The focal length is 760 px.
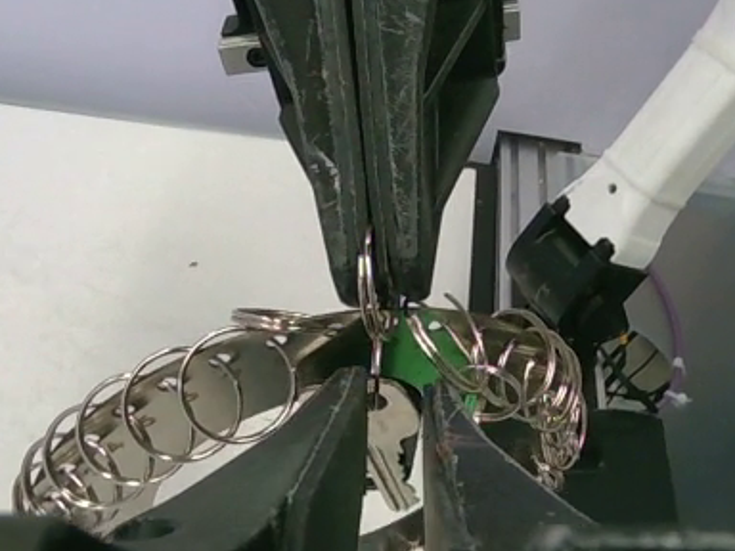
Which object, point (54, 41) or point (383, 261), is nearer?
point (383, 261)

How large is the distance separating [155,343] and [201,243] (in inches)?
4.55

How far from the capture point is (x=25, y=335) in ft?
1.978

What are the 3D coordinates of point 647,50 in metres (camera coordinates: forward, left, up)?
(0.730, -0.276, 0.221)

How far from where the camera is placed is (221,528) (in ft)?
0.243

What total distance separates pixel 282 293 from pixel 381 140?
51.6 centimetres

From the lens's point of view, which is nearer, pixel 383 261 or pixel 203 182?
pixel 383 261

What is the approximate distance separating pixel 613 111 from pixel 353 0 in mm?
704

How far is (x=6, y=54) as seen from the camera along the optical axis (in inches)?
32.76

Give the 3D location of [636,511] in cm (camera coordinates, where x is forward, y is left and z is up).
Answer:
(52.6, -19.5, -17.1)

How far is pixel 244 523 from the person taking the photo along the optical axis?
76 millimetres

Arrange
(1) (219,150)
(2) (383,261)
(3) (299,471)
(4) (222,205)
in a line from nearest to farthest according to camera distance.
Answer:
(3) (299,471), (2) (383,261), (4) (222,205), (1) (219,150)

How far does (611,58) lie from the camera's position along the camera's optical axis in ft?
2.436

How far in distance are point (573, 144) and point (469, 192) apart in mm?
147

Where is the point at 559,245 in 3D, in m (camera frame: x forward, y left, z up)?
(0.510, -0.132, 0.020)

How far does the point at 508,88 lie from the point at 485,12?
0.631 m

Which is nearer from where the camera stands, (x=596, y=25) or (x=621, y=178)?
(x=621, y=178)

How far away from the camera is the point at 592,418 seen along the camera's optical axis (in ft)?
1.885

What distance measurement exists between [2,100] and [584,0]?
638mm

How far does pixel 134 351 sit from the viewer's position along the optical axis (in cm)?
59.8

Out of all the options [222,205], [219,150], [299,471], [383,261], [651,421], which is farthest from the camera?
[219,150]

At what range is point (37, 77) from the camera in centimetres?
84.6

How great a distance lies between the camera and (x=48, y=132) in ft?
2.554
